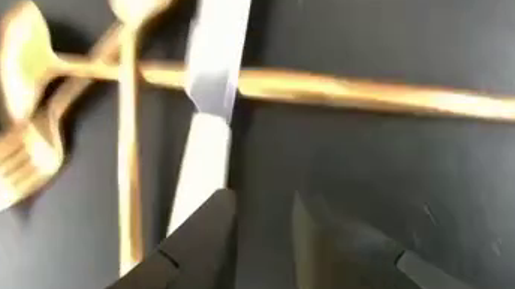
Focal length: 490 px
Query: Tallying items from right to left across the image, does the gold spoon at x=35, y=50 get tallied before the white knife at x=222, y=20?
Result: no
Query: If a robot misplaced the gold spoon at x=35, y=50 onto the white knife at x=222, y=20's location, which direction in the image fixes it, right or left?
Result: left
